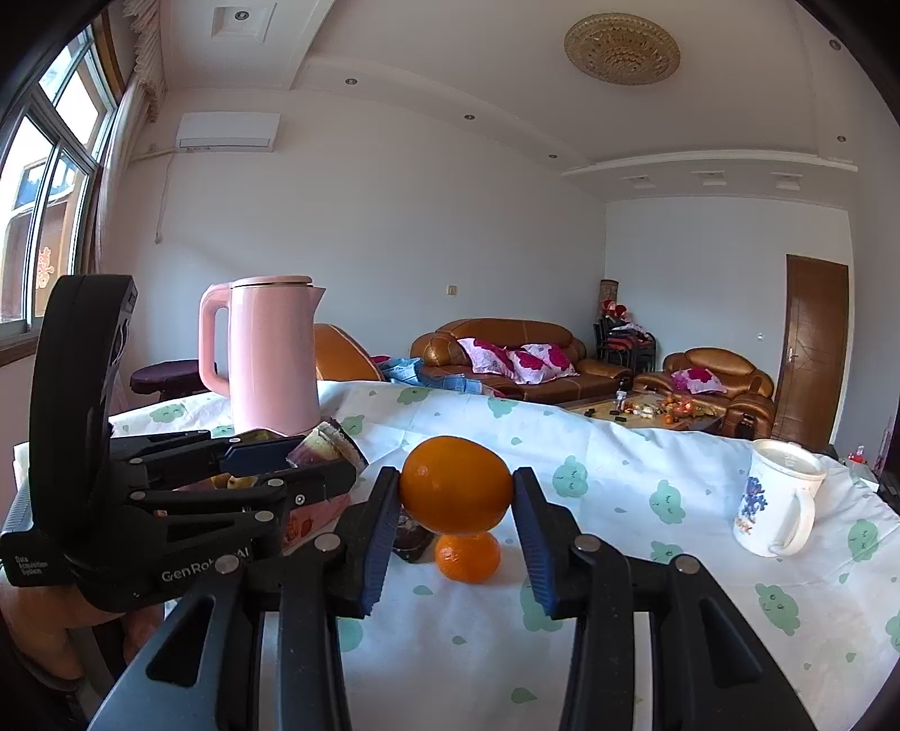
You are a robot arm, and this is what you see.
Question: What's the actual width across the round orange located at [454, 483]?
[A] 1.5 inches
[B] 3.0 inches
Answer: A

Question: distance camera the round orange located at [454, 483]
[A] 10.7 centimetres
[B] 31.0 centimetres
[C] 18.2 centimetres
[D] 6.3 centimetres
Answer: A

